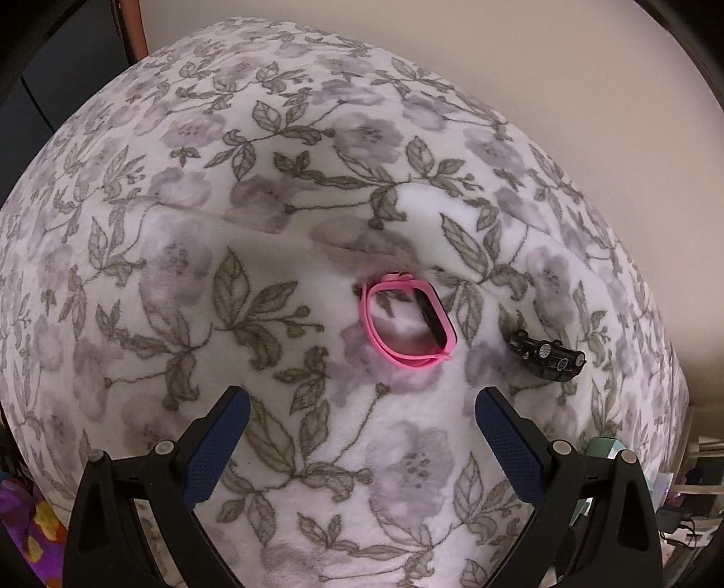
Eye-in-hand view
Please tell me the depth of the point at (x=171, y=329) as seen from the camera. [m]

0.151 m

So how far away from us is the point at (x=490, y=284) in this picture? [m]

0.193 m

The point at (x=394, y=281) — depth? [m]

0.170 m

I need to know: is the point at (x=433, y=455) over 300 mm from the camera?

nope

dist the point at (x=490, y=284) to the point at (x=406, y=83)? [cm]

25.8 cm

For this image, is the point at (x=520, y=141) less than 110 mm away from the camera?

nope

